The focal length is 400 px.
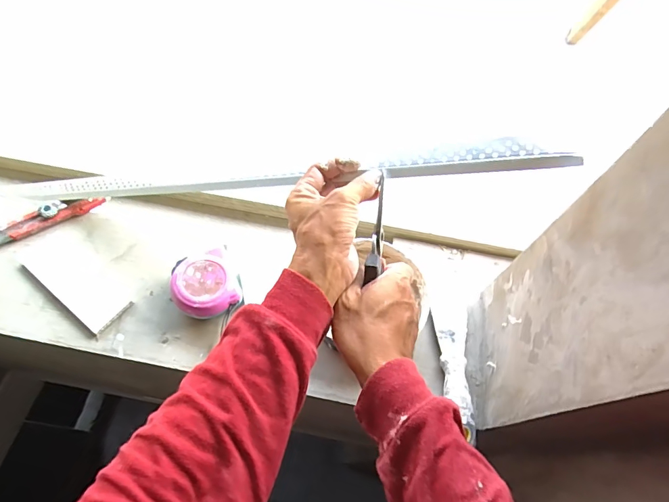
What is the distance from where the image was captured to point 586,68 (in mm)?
1357

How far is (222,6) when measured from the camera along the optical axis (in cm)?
170.4

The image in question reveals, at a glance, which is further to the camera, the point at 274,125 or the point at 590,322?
the point at 274,125

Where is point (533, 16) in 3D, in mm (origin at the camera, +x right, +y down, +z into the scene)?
(693, -816, 1399)

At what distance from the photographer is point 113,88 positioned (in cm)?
121.5

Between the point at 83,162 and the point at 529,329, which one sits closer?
the point at 529,329

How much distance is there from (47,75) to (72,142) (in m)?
0.172

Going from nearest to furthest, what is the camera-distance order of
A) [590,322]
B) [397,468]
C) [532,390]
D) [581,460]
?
[397,468] → [590,322] → [532,390] → [581,460]

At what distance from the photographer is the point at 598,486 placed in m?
0.382

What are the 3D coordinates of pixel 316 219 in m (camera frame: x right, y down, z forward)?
(-0.015, -0.026, 0.331)

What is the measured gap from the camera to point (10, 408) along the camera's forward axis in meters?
0.997

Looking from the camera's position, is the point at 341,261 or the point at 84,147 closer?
the point at 341,261

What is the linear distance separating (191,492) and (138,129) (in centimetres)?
128.2

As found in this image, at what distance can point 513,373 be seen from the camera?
0.413m

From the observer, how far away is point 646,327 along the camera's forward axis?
9.91 inches

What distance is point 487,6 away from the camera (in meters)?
1.468

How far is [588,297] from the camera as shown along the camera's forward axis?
1.040 ft

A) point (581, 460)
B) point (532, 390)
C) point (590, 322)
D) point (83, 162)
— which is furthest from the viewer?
point (83, 162)

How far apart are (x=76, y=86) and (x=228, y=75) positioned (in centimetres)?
53.0

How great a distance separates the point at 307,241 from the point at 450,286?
1.662 feet

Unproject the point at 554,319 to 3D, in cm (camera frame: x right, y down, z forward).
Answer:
(19.6, 6.1, 35.7)

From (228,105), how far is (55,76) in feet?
1.745

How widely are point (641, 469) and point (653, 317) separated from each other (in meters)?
0.180
